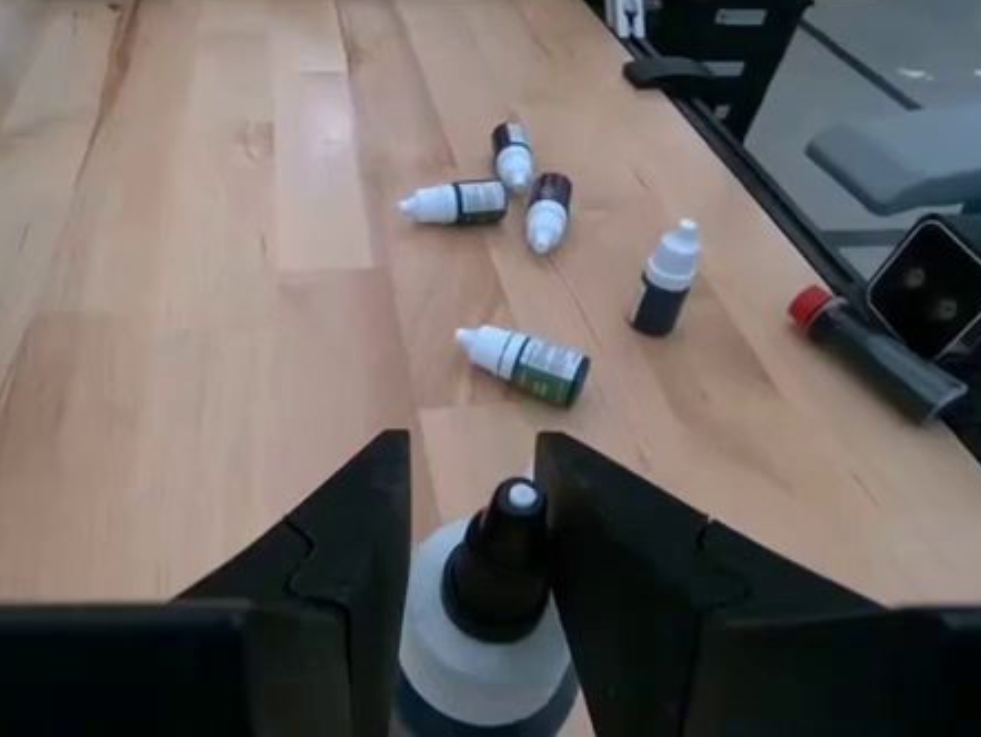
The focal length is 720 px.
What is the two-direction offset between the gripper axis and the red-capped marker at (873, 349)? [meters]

0.165m right and 0.039m down

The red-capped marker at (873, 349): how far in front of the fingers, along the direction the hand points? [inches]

Around 6.2in

